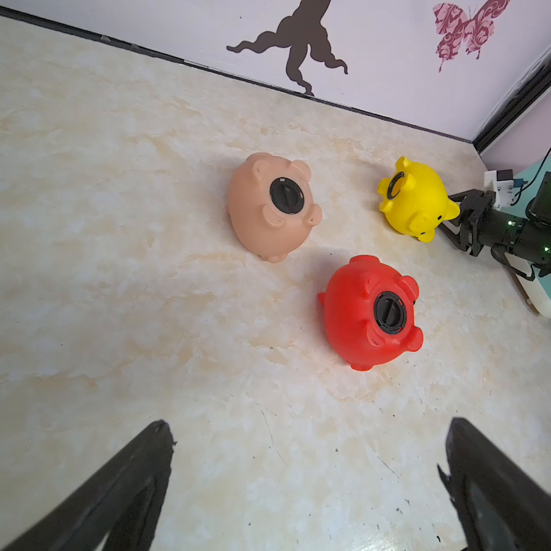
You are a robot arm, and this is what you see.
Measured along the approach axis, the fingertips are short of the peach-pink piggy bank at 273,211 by 25.9 cm.
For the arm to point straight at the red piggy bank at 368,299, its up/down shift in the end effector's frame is 8.8 cm down.
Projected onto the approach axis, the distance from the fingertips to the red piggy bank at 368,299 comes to 20.8 cm.
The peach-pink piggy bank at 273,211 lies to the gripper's left.
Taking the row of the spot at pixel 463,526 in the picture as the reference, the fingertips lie above it.
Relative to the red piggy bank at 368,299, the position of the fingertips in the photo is lower.
